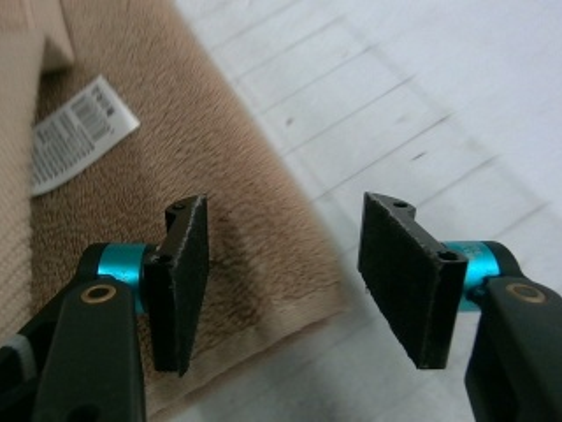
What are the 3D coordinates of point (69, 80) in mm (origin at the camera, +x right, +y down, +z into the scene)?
(-84, -52, 143)

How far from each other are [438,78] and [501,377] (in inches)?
4.00

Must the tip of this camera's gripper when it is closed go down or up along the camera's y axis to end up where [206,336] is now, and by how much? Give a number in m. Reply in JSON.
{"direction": "down", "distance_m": 0.024}

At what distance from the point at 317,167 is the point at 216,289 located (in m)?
0.053

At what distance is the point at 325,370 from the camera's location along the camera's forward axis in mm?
103

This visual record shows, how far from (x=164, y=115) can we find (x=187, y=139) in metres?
0.015

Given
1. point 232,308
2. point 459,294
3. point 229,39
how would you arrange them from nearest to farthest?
point 459,294 < point 232,308 < point 229,39

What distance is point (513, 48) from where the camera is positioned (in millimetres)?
136

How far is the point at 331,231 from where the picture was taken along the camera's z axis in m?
0.114

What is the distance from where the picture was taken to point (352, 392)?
9.9cm

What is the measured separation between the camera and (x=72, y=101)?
0.136 metres

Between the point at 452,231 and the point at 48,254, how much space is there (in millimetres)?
119

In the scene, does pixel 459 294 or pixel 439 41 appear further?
pixel 439 41

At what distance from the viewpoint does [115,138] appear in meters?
0.122

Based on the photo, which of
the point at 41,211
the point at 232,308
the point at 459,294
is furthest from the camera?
the point at 41,211

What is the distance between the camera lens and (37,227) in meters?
0.114

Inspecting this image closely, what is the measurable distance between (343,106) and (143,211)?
75mm

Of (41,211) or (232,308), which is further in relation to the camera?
(41,211)

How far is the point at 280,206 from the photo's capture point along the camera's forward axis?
0.336 feet

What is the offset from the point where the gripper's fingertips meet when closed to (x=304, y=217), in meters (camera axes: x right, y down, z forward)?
(0.008, -0.005, -0.004)

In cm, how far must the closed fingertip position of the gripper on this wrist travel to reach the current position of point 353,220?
2.5

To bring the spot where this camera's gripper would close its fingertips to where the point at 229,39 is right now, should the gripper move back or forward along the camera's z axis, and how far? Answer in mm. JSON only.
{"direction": "forward", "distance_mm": 37}

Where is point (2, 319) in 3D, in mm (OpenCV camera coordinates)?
(-70, 27, 89)

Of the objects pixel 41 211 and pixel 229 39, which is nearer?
pixel 41 211

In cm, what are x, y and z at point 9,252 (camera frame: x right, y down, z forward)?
(-7.3, 1.1, 9.5)

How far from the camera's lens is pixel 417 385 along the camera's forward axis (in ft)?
0.327
